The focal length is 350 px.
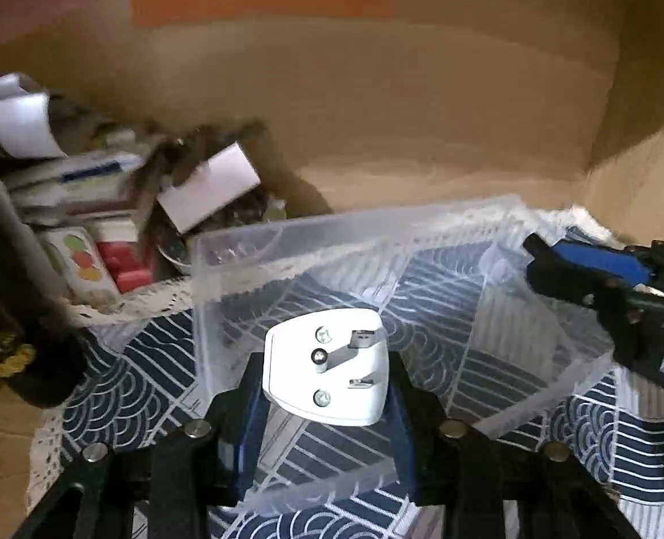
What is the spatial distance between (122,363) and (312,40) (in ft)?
0.910

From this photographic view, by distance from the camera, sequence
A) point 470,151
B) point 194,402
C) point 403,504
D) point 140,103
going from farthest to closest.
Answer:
1. point 470,151
2. point 140,103
3. point 194,402
4. point 403,504

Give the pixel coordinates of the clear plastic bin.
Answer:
(268, 247)

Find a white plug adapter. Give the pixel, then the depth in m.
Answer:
(326, 373), 0.102 m

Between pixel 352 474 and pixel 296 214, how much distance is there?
10.50 inches

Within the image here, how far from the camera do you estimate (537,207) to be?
39.3 cm

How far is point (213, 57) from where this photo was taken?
0.226m

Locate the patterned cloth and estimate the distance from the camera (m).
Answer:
(143, 391), 0.190 m

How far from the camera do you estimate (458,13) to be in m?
0.231

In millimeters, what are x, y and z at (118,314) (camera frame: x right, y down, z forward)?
(-151, 31, 214)

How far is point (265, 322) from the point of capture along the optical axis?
0.247 metres

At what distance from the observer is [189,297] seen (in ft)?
0.762

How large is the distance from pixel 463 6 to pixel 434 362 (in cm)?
29.6

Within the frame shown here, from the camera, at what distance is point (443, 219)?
10.40 inches

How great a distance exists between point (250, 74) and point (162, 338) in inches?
8.29

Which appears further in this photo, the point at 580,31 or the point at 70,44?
the point at 580,31

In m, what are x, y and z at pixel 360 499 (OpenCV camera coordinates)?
(0.016, 0.124, 0.159)

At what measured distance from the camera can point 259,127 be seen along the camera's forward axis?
0.908 feet

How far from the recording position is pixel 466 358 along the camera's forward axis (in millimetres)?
231

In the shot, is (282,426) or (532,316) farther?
(532,316)
